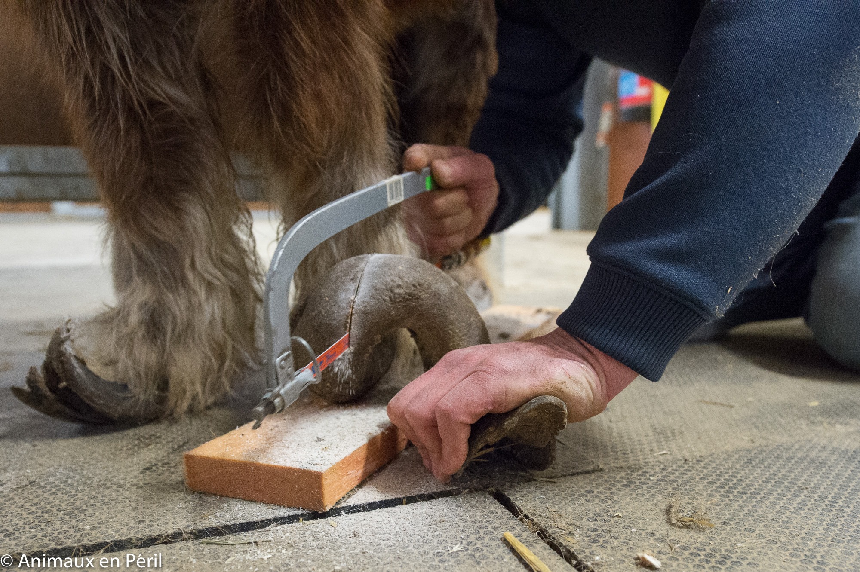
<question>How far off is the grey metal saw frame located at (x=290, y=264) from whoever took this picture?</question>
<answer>The depth is 562 millimetres.</answer>
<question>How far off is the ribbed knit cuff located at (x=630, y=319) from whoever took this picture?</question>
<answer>The depth is 538 millimetres.</answer>
